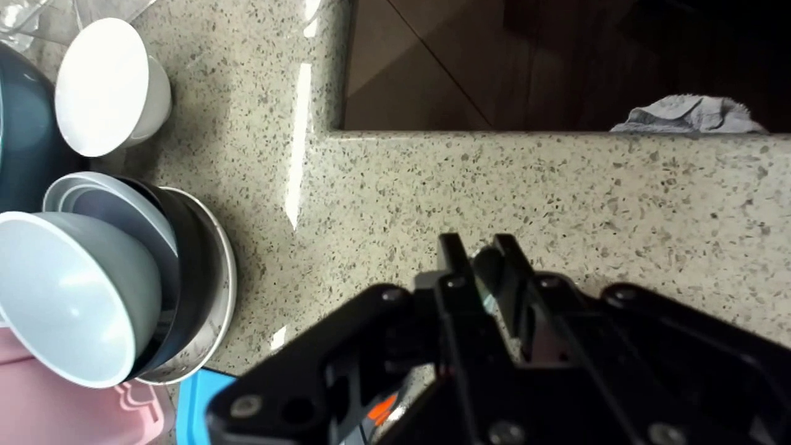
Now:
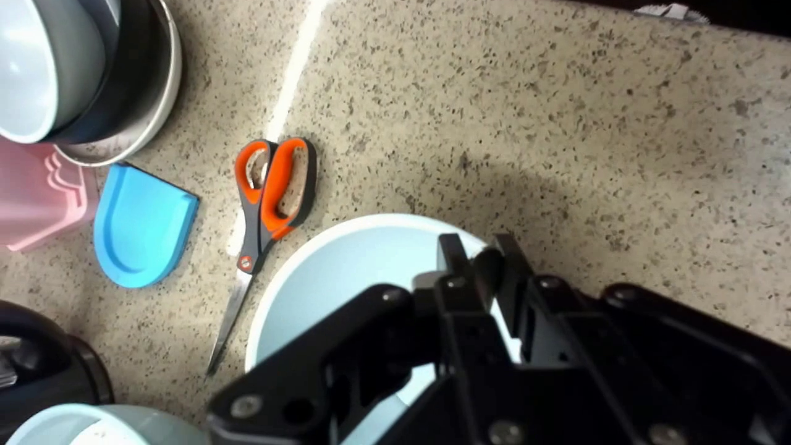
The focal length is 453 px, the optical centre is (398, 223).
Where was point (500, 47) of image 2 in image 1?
[562, 190]
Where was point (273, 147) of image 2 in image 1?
hidden
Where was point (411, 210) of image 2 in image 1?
hidden
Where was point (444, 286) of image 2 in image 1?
on the gripper
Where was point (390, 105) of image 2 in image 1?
hidden
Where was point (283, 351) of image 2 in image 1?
on the gripper
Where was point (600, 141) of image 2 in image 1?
[699, 269]
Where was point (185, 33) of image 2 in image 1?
[228, 224]
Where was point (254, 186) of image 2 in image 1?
hidden
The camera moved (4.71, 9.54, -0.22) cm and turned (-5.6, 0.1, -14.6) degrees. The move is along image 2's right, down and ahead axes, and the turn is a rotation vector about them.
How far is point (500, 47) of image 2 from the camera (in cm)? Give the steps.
Match in image 1: (562, 190)
Lens distortion: small
Without the rotation = (562, 190) rotated by (5.6, -0.1, 14.6) degrees = (571, 188)
Shift in y = 188 - 47 = 141 px
Pixels from centre = 188 - 223 = -35 px
Depth = (focal length * move down - pixels from centre * move ahead) / shift = (453 * 9.54 - (-35) * (-0.22)) / 141 = (4321.62 - 7.7) / 141 = 4313.92 / 141 = 30.6 cm
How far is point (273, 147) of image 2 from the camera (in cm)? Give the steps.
Match in image 1: hidden, so can't triangulate
Estimated depth ≈ 35.3 cm
